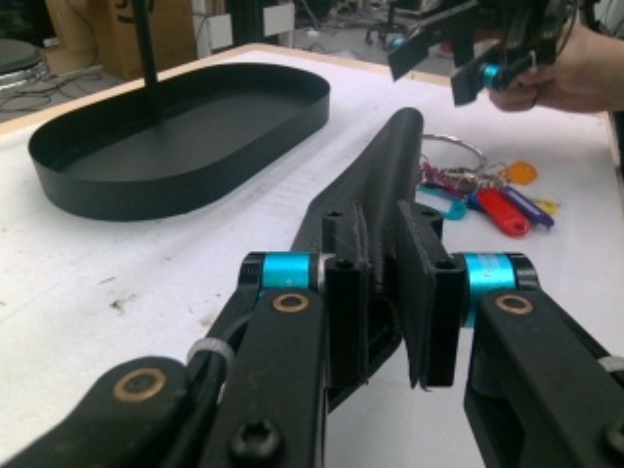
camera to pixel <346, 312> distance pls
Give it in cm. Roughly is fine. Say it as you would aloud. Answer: nine centimetres
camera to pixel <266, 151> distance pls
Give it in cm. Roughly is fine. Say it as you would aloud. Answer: thirty-four centimetres
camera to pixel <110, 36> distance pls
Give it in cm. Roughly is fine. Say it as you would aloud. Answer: two hundred thirty-two centimetres
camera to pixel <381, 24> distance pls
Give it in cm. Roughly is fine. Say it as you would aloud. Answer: three hundred sixty-two centimetres
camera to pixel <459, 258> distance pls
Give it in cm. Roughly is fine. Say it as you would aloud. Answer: eight centimetres
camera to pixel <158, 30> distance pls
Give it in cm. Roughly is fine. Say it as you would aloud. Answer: two hundred thirty-seven centimetres
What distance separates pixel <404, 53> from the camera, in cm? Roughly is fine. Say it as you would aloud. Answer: thirty-three centimetres
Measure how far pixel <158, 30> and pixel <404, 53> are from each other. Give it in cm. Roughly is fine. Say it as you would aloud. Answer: two hundred forty-four centimetres
